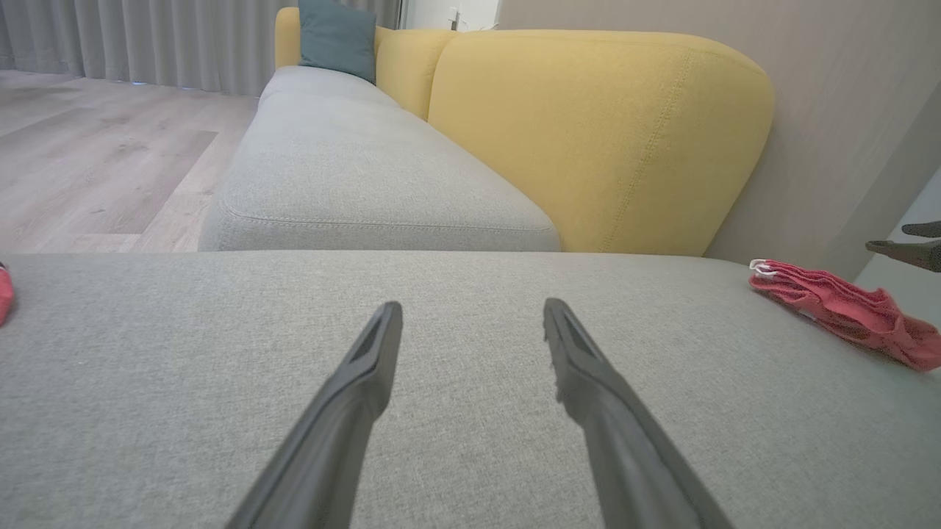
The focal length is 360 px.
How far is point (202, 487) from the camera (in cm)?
13.8
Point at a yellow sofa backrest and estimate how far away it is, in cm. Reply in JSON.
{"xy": [588, 139], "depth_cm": 65.7}
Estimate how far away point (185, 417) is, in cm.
16.1
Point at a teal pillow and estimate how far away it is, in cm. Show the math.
Location: (335, 37)
Edge pixels: (300, 42), (374, 42)
Size in the image = 374 - 300 = 74 px
Actual size ~ 45.3 cm
Depth = focal length * actual size / size in the image = 360 * 45.3 / 74 = 220.4 cm
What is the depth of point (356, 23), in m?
2.24
